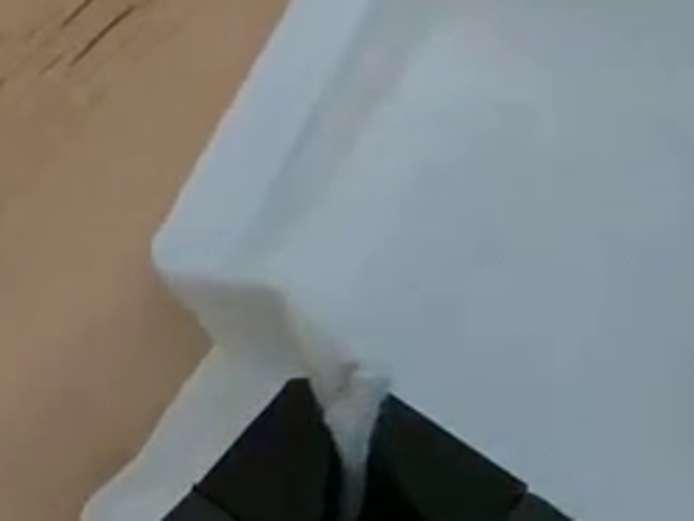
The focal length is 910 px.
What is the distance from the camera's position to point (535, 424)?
0.474 ft

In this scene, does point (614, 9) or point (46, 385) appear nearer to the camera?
point (46, 385)

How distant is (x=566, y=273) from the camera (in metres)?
0.150

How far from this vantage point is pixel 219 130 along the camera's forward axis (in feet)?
0.492

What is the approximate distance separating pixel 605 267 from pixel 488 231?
0.064 ft

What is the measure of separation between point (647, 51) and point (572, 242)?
37 millimetres

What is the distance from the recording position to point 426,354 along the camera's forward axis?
0.475ft

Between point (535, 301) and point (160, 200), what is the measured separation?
0.205ft

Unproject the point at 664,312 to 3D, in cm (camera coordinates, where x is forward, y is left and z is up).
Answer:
(15.1, -5.0, -0.8)

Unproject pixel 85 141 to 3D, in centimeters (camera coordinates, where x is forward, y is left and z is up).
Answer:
(14.8, 4.4, 2.0)

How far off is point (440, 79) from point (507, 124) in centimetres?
1.3

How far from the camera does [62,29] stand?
152 mm

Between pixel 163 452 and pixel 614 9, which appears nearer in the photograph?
pixel 163 452

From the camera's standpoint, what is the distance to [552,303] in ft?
0.489

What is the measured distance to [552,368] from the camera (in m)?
0.147

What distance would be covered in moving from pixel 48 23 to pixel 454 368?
89mm

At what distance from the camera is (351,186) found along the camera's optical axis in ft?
0.489

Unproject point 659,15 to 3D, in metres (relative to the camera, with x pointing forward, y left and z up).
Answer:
(0.162, -0.053, 0.042)

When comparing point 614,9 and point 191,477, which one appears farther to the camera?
point 614,9

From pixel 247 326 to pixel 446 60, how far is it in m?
0.057

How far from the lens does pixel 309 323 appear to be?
0.142 m
